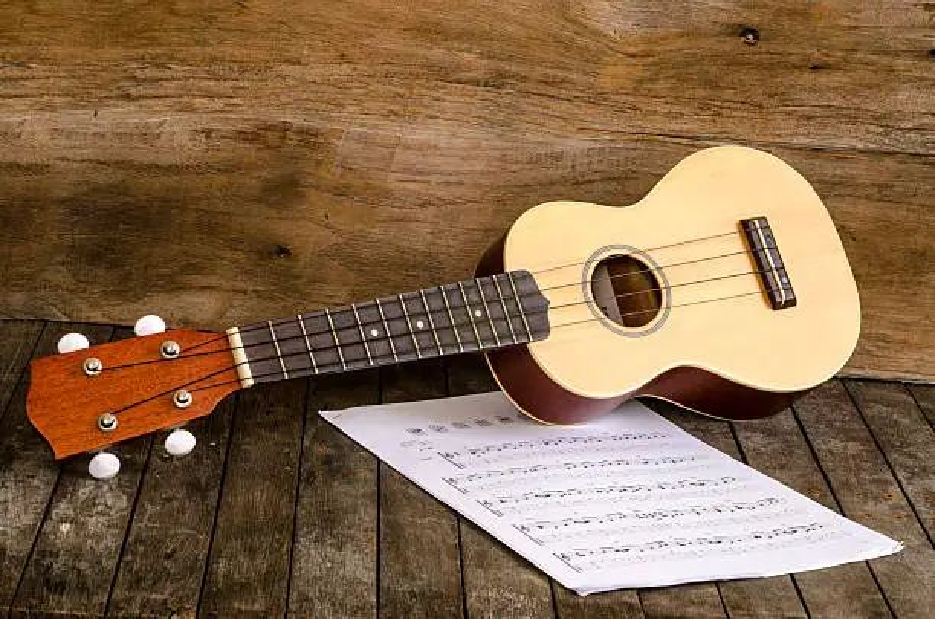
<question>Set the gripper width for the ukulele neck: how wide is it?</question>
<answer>40 millimeters</answer>
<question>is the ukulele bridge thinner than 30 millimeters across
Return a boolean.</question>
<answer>True</answer>
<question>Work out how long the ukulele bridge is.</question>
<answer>62 millimeters</answer>
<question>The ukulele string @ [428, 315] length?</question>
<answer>408 millimeters</answer>
